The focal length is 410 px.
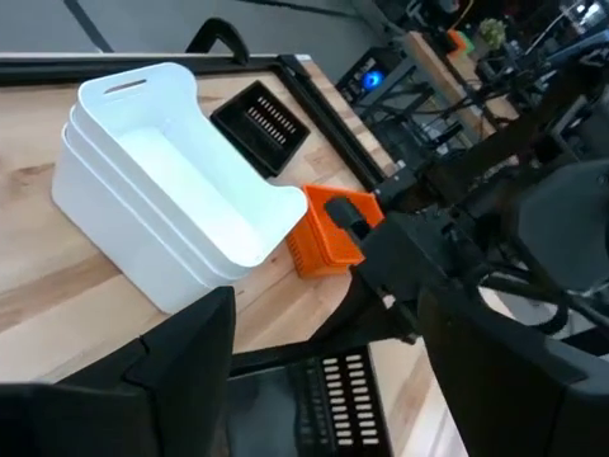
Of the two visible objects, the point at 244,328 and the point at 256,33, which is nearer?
the point at 244,328

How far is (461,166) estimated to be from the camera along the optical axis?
0.69 metres

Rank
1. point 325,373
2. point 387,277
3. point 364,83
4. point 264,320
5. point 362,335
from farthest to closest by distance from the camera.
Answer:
1. point 364,83
2. point 264,320
3. point 325,373
4. point 362,335
5. point 387,277

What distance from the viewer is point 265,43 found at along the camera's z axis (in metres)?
2.92

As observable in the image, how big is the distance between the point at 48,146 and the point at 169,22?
223.1 cm

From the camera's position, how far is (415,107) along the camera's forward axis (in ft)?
10.40

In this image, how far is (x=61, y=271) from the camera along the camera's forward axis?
1.146ft

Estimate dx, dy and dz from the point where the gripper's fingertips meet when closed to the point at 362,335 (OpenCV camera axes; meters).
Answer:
(0.038, 0.063, 0.209)

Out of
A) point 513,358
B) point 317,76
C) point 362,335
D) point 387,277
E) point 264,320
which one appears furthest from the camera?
point 317,76

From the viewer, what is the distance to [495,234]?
0.938ft

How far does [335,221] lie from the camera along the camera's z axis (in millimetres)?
335

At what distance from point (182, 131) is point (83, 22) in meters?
1.87

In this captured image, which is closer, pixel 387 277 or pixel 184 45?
pixel 387 277

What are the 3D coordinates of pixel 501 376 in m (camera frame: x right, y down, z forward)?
(0.034, 0.026, 0.072)

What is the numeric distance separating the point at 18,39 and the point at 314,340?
185.0 cm

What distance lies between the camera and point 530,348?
0.231ft

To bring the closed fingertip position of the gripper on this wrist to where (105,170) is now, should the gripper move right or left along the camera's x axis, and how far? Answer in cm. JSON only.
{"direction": "left", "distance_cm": 16.2}

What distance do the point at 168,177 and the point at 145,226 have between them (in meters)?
0.14

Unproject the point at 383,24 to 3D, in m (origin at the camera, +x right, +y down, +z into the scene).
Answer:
(0.970, -2.502, 5.090)

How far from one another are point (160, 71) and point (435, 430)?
56.0 cm

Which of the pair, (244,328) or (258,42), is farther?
(258,42)

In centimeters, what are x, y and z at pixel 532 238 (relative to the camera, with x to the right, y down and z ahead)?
(11.7, 0.5, 21.5)

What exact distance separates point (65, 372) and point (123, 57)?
1.292 ft

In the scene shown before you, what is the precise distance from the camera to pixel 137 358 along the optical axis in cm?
6.5

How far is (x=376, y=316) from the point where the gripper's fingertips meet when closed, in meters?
0.21

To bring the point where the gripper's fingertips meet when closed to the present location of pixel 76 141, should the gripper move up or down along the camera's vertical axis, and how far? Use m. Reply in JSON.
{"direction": "up", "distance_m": 0.089}

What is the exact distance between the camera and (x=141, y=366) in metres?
0.06
